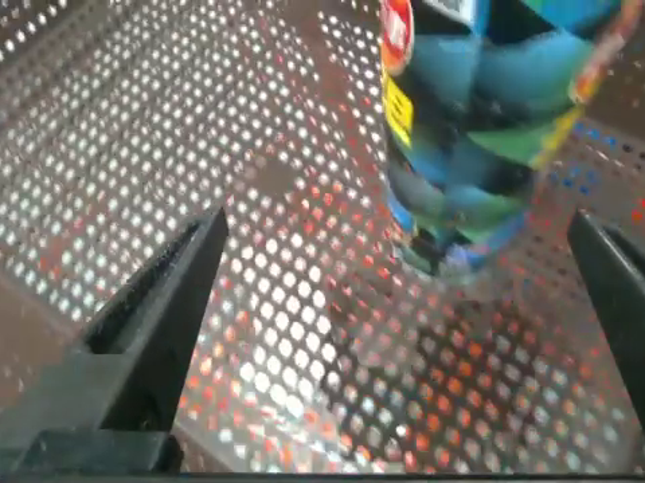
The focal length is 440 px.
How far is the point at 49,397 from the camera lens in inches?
2.92

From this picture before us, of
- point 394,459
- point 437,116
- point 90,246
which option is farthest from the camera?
point 90,246

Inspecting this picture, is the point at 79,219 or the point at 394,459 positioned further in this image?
the point at 79,219

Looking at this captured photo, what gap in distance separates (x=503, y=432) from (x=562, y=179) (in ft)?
0.49

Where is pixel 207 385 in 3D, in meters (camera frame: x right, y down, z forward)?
(-0.062, 0.079, 0.244)

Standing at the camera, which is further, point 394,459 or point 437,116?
point 394,459

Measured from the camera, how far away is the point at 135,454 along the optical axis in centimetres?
6.5

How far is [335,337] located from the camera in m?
0.24

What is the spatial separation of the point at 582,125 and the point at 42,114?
1.223 feet

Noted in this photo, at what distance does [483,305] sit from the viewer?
23.5cm

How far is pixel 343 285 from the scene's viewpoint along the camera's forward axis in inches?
9.95

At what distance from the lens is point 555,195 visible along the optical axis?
0.25m

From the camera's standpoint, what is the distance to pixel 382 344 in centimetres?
23.8

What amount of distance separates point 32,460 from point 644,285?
0.12 metres

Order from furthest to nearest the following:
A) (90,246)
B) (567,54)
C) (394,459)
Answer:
(90,246), (394,459), (567,54)

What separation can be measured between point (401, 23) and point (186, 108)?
23.3 centimetres

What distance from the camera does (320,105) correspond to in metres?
0.30

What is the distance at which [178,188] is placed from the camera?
0.30 meters

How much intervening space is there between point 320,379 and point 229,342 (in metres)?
0.06

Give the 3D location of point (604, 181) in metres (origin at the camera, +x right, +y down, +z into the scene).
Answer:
(0.168, -0.036, 0.247)

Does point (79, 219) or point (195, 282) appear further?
point (79, 219)

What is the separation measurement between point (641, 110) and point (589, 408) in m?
0.17

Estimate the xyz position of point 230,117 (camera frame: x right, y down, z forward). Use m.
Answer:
(-0.062, -0.085, 0.306)
